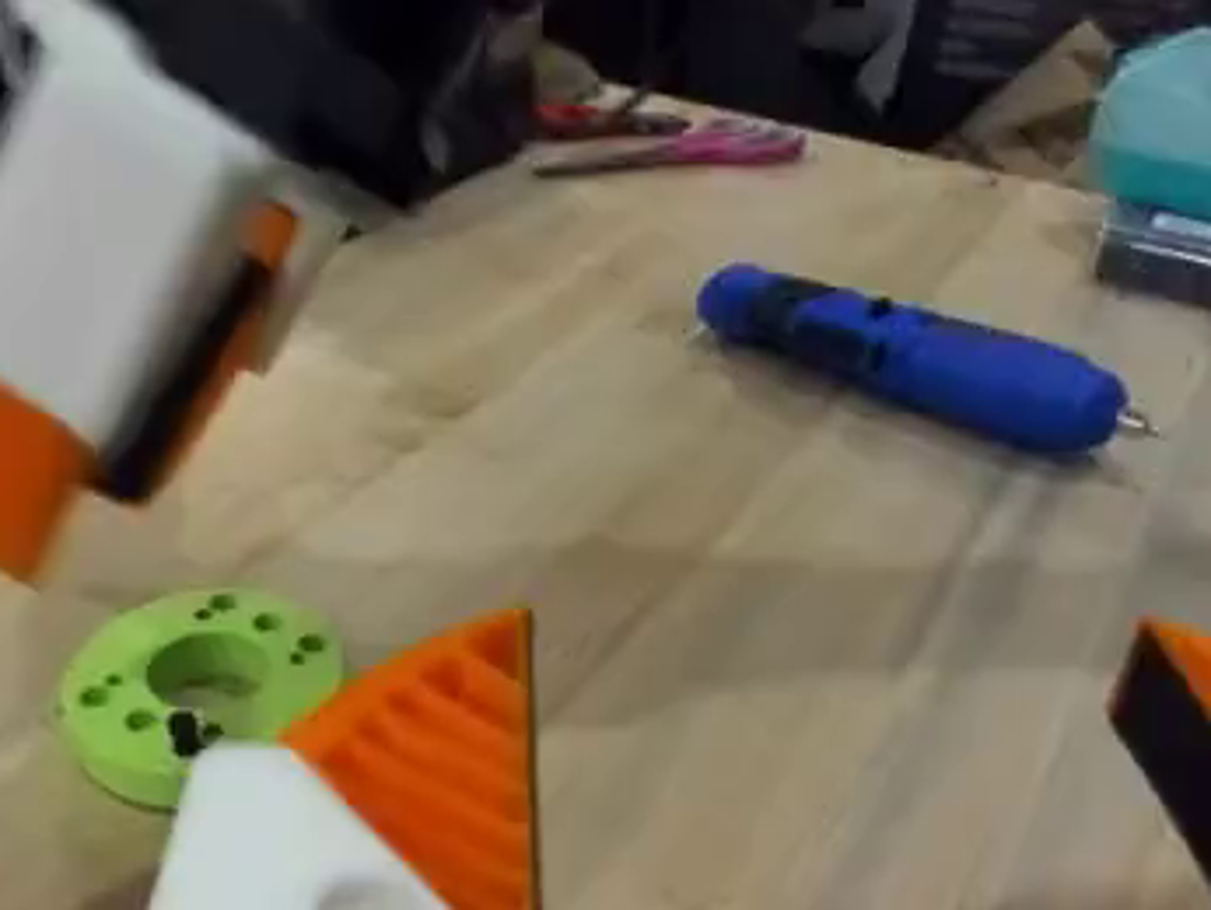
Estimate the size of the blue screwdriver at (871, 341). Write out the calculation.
Real size ≈ 22.6 cm
Endpoints: (706, 286), (1154, 435)
Size in pixels = √((1154 - 706)² + (435 - 286)²) = 472 px
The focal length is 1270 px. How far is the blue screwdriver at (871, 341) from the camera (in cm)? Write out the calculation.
Distance from the camera = focal length × real size / size in pixels = 1270 × 22.6 / 472 = 60.8 cm
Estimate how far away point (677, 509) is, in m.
0.531
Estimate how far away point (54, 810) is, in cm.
38.1
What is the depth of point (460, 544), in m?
0.502
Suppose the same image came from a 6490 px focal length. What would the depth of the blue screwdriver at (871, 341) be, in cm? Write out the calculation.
Distance from the camera = focal length × real size / size in pixels = 6490 × 22.6 / 472 = 310.8 cm
